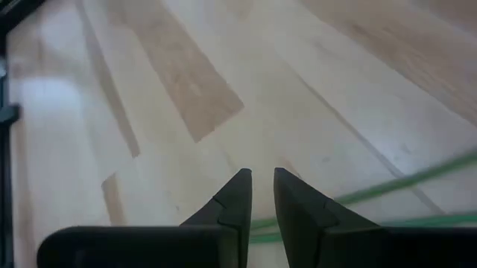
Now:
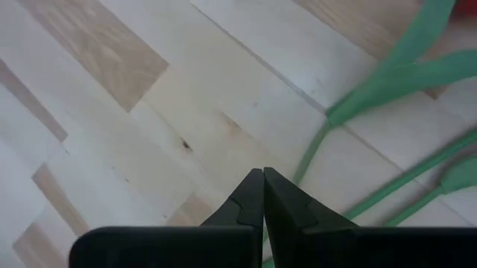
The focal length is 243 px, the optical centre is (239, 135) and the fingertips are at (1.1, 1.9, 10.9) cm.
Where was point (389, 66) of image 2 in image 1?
out of view
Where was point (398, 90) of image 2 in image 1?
out of view
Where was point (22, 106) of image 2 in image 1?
[115, 120]
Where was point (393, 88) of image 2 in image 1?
out of view
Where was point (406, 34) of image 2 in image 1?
out of view
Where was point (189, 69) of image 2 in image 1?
[262, 114]
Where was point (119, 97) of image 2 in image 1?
[192, 127]
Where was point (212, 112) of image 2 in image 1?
[276, 160]
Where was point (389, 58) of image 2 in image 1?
out of view
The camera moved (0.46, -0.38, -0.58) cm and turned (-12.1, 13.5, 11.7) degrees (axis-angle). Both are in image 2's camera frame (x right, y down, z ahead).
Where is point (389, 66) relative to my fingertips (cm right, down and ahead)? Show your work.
Same point in image 1: out of view, so can't triangulate
Estimated depth ≈ 13.8 cm
Right of the camera = (x − centre x) × depth ÷ focal length = (389 − 239) × 13.8 ÷ 243 = 8.5 cm
Down from the camera = (y − centre y) × depth ÷ focal length = (66 − 135) × 13.8 ÷ 243 = -3.9 cm
From the fingertips = (right, down, depth) − fingertips = (8.5, -3.9, 13.8) − (1.1, 1.9, 10.9) = (7.4, -5.8, 2.9) cm
Between the fingers? no
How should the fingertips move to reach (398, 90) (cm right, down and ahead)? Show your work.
Same point in image 1: out of view, so can't triangulate
Estimated depth ≈ 13.8 cm
Right of the camera ≈ 9.2 cm
Down from the camera ≈ -2.6 cm
From the fingertips = (right, down, depth) − fingertips = (9.2, -2.6, 13.8) − (1.1, 1.9, 10.9) = (8.1, -4.5, 2.9) cm
Between the fingers? no
